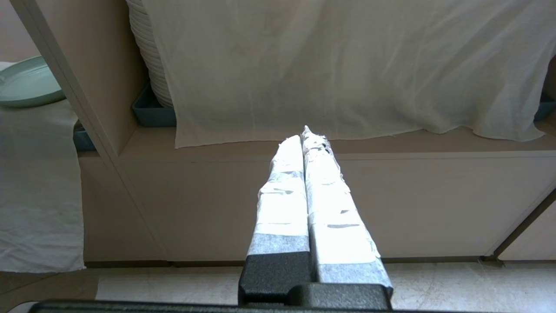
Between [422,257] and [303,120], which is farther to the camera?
[422,257]

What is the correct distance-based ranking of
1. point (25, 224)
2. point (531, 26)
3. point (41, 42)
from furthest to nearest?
point (25, 224)
point (531, 26)
point (41, 42)

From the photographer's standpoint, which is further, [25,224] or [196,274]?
[196,274]

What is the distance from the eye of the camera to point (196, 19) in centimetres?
41.5

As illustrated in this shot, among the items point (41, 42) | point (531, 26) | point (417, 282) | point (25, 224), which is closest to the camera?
point (41, 42)

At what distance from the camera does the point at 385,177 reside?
19.94 inches

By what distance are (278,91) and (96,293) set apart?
0.693 metres

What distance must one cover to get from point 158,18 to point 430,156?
49.1 centimetres

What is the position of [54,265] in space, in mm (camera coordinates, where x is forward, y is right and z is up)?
(556, -451, -212)

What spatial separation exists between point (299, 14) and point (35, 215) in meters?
0.588

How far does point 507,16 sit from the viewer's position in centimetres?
41.8

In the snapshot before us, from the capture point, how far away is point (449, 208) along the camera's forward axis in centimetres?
56.7

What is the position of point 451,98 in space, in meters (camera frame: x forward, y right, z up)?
(0.491, 0.304, 0.109)

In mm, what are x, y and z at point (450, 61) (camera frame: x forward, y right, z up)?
(460, 285, 164)

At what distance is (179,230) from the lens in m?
0.609

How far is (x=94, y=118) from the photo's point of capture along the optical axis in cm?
42.5

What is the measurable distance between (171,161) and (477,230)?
66.6 centimetres

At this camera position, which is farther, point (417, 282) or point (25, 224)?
point (417, 282)

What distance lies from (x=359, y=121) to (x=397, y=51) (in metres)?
0.128

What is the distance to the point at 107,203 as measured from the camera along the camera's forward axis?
549 millimetres

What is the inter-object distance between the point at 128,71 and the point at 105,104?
3.55 inches

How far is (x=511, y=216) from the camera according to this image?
0.600m

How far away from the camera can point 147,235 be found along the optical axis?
620 mm
